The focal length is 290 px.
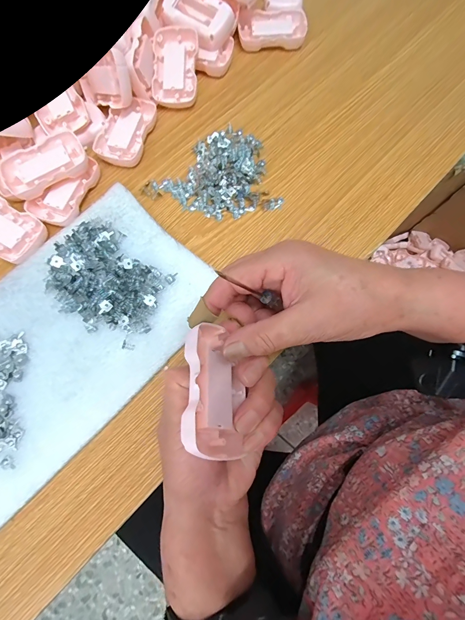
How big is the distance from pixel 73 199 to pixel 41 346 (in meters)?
0.162

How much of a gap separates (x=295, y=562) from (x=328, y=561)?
99 mm

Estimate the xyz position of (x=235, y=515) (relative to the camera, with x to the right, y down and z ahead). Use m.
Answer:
(0.002, 0.154, 0.219)

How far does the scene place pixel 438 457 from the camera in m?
0.207

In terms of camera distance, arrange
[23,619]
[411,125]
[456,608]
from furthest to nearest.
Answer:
1. [411,125]
2. [23,619]
3. [456,608]

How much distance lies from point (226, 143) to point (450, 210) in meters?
0.824

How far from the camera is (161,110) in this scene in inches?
14.49

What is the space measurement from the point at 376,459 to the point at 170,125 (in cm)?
43.1

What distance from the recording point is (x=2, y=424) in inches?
10.49

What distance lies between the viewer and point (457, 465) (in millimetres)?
198

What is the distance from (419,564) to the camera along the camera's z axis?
18.0 cm

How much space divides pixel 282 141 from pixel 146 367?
1.004 ft

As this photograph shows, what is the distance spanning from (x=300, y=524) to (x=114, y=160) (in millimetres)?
442

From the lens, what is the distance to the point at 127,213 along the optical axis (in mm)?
320

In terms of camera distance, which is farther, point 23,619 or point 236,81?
point 236,81

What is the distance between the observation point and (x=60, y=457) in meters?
0.259

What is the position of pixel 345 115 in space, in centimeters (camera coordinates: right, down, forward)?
(14.1, -24.3, 36.3)

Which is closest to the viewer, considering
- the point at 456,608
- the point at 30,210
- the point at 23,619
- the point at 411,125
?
the point at 456,608

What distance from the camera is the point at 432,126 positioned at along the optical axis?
0.351 meters

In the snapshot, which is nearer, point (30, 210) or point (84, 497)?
point (84, 497)

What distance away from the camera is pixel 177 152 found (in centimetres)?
35.1

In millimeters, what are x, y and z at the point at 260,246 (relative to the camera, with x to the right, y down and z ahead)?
(30, -69, 317)

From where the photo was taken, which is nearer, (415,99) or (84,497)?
(84,497)
